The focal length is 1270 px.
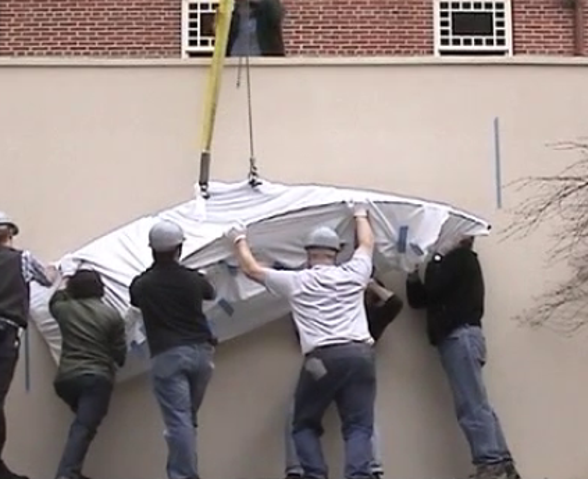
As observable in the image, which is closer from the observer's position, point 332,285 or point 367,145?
point 332,285

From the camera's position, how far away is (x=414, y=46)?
15799 millimetres

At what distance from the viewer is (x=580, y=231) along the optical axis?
27.0 ft

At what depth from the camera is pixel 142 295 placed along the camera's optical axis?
6.96 metres

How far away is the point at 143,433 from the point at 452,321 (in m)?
2.03

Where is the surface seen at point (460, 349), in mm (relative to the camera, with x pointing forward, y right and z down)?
(7658, 1002, 659)

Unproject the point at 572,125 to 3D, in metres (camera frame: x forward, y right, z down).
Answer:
(8.36, 1.82, -0.75)

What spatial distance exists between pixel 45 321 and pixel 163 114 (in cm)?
157

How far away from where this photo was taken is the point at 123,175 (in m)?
8.20

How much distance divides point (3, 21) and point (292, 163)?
9046mm

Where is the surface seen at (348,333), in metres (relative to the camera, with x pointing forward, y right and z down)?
(6.69, 0.28, 0.50)

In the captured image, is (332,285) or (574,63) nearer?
(332,285)

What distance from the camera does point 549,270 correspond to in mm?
8205

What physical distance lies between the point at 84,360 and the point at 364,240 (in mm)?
1737

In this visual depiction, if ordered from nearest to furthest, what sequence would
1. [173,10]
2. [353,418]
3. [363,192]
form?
[353,418]
[363,192]
[173,10]

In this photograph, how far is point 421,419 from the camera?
803 centimetres

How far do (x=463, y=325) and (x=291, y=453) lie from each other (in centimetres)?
131

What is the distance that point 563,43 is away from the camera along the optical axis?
16.4 m

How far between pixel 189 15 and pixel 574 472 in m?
9.69

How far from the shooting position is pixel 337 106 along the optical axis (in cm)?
832

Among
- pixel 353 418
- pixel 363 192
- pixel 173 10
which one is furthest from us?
pixel 173 10

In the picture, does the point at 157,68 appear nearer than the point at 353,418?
No

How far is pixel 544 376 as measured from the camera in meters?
8.14
